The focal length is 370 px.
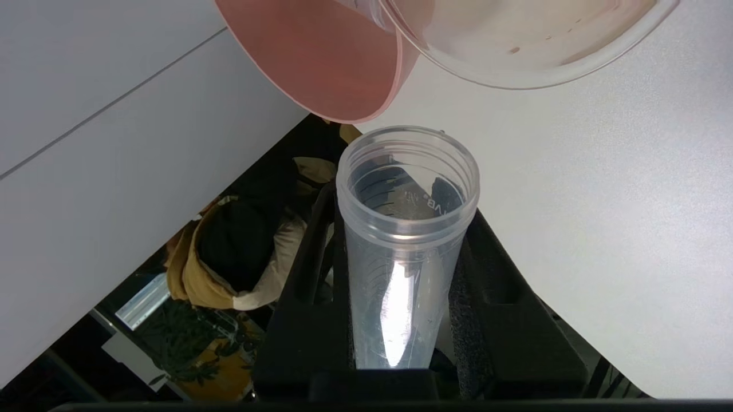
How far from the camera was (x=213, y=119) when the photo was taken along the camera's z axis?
50.1 centimetres

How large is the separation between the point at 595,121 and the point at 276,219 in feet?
2.56

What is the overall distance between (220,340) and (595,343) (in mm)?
2125

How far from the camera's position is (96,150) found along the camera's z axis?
363mm

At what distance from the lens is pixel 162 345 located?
6.760 ft

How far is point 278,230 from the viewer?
93.5 centimetres

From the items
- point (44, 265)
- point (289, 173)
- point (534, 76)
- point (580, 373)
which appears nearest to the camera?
point (580, 373)

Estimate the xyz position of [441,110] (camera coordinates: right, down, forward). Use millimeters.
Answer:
(61, -72, 287)

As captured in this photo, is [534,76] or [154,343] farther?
[154,343]

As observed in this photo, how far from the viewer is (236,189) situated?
861mm

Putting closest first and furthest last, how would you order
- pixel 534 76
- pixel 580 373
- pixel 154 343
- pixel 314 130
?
pixel 580 373 < pixel 534 76 < pixel 314 130 < pixel 154 343

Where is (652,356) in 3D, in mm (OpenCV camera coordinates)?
(261, 138, 329)

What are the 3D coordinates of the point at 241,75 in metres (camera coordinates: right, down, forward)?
(-0.157, -0.166, 0.479)

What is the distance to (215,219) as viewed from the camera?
889 millimetres

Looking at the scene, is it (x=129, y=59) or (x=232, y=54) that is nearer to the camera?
(x=129, y=59)

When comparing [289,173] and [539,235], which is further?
[289,173]

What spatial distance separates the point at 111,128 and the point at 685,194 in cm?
45.7

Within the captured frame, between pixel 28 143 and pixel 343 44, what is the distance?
0.875 feet

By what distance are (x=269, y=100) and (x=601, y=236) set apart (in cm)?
50.8

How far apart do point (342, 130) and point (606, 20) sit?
1.07 m

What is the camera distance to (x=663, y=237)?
0.766 ft

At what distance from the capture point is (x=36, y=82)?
26.4 centimetres

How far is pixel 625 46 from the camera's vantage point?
7.9 cm
